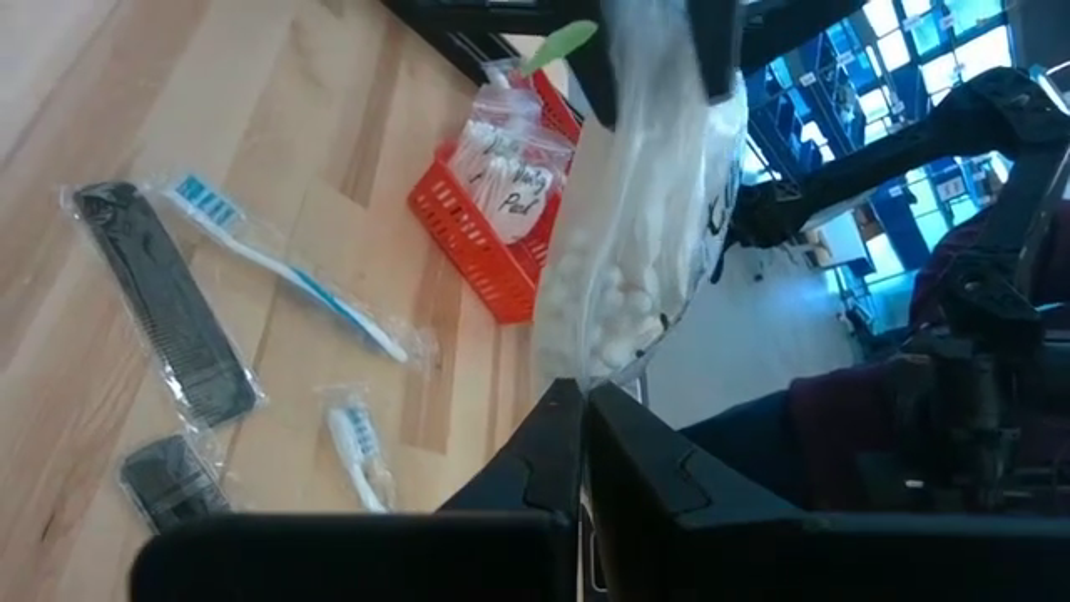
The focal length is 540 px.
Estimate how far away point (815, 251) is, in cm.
387.5
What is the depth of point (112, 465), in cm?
22.3
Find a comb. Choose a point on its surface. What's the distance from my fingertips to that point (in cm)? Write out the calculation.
Where the fingertips would meet: pixel (588, 401), depth ~ 11.0 cm
Comb: pixel (164, 300), depth ~ 25.8 cm
Forward = object depth - fingertip depth = 25.8 - 11.0 = 14.8 cm
Right of the fingertips ~ -19.0 cm
Down from the fingertips ~ -2.2 cm
Total distance = sqrt(forward**2 + right**2 + down**2) = sqrt(14.8**2 + (-19.0)**2 + (-2.2)**2) = 24.2 cm
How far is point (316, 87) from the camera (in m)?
0.38
